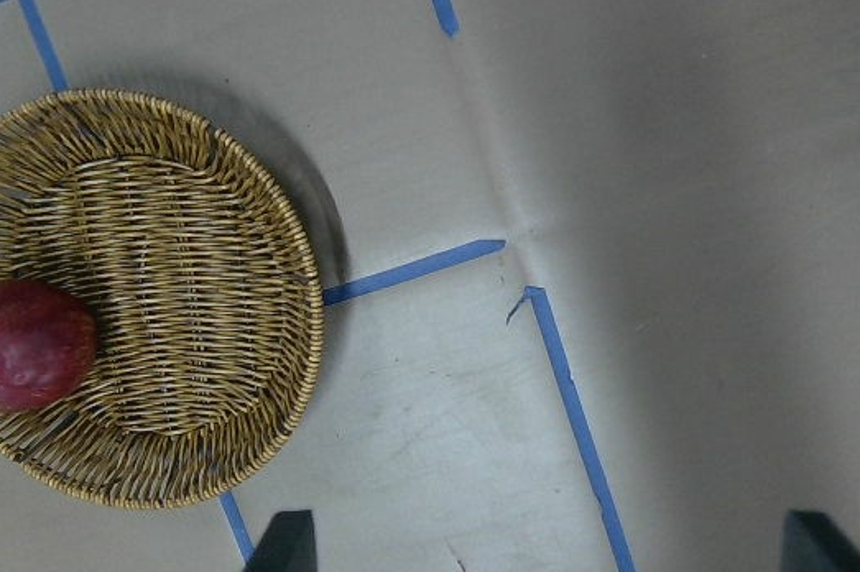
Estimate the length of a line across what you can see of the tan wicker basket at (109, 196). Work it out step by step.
Real size ≈ 25.0 cm
Edges: (131, 94), (131, 507)
Size in pixels = 507 - 94 = 413 px
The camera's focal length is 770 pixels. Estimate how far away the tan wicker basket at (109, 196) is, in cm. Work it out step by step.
Distance from the camera = focal length × real size / size in pixels = 770 × 25.0 / 413 = 46.6 cm
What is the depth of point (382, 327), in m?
0.472
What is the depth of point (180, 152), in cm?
44.6
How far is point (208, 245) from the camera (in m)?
0.463
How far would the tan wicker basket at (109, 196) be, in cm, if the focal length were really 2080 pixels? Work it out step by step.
Distance from the camera = focal length × real size / size in pixels = 2080 × 25.0 / 413 = 125.9 cm
